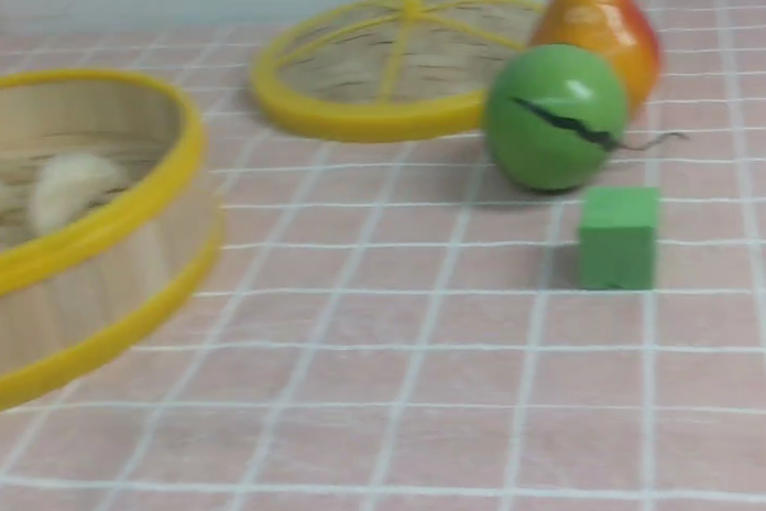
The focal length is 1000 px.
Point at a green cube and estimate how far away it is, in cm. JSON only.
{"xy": [619, 228], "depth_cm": 43.9}
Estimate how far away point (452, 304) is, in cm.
45.5
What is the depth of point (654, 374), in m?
0.401
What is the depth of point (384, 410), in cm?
39.6
